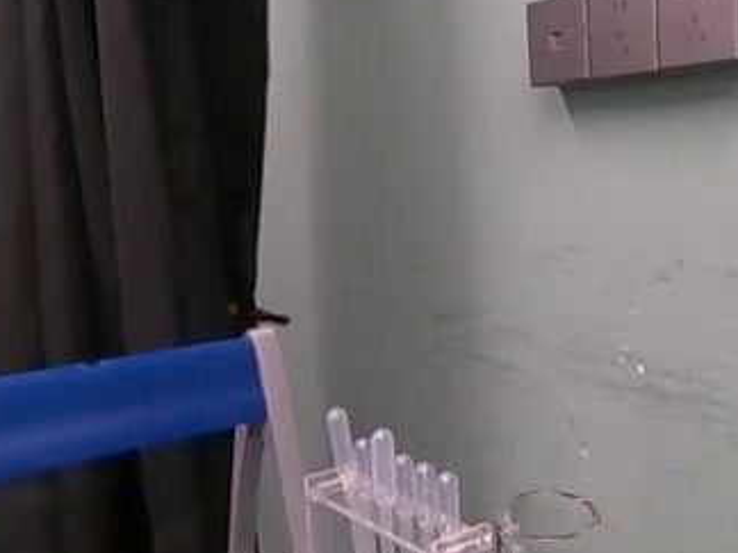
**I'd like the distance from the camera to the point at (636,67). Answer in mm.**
About 769 millimeters.

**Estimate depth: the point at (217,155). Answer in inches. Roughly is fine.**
About 48 inches.

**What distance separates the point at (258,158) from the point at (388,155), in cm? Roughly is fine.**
About 19 centimeters.

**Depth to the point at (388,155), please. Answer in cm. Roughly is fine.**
About 121 centimeters.

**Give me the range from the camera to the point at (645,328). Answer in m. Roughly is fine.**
About 0.84 meters.

